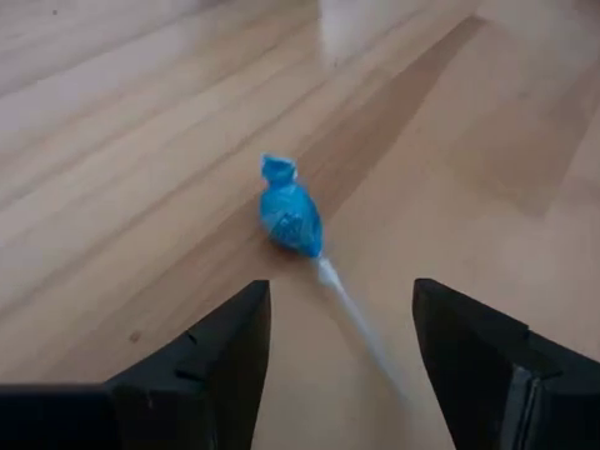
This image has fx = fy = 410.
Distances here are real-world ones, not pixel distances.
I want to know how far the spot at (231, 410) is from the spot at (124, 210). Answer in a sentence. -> The distance from the spot at (231, 410) to the spot at (124, 210) is 0.095m.
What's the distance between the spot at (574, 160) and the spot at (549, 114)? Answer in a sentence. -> Going straight from the spot at (574, 160) to the spot at (549, 114) covers 0.034m.
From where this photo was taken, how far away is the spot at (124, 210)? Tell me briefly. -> The spot at (124, 210) lies at roughly 0.142m from the camera.
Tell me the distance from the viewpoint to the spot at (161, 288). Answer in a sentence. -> Seen from the camera, the spot at (161, 288) lies at a depth of 0.125m.
